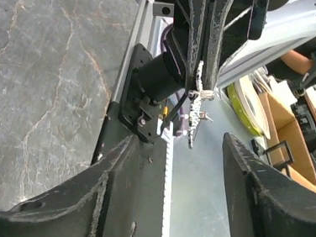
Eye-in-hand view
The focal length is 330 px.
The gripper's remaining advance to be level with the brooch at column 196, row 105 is 1.4 centimeters.
